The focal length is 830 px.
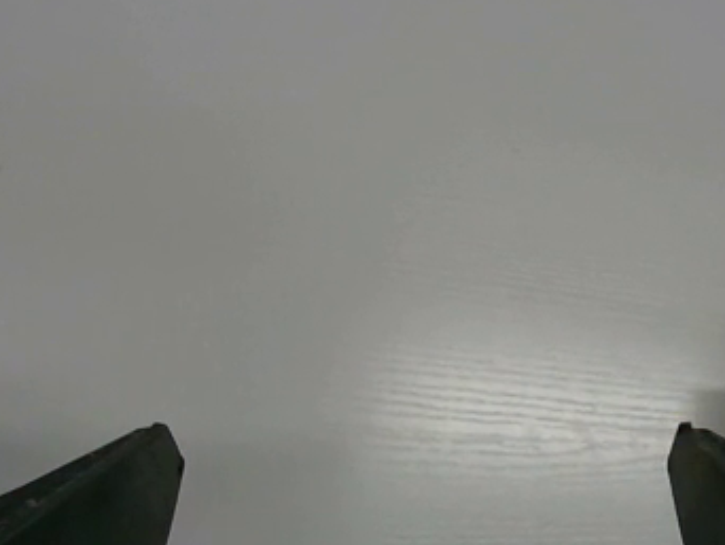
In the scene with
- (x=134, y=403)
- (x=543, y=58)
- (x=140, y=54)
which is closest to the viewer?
(x=134, y=403)

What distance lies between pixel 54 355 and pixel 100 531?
0.786 ft

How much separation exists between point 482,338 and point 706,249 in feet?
0.402

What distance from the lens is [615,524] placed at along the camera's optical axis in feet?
1.186

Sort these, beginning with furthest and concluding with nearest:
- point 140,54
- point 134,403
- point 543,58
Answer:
point 543,58 → point 140,54 → point 134,403

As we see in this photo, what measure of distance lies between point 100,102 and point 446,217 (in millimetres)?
153

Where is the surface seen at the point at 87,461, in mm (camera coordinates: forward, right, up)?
(130, -42, -29)

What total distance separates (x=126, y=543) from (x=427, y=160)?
0.274m

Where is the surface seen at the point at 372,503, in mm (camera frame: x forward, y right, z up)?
(350, 4, -99)

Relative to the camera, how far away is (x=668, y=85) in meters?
0.401

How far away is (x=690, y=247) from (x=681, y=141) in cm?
5.3

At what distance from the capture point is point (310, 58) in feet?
1.248

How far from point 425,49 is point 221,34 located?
0.294 ft

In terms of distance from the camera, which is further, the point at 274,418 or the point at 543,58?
the point at 543,58

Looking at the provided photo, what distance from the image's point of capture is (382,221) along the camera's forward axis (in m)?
0.372

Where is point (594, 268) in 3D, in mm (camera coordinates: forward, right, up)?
(381, 109, 2)

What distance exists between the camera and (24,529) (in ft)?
0.334

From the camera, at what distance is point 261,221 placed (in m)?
0.365

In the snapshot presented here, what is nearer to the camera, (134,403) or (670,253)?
(134,403)

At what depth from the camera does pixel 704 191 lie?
1.296 ft

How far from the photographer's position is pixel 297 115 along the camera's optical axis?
375 millimetres

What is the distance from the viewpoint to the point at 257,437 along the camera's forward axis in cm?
34.9

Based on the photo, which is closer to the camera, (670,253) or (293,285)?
(293,285)
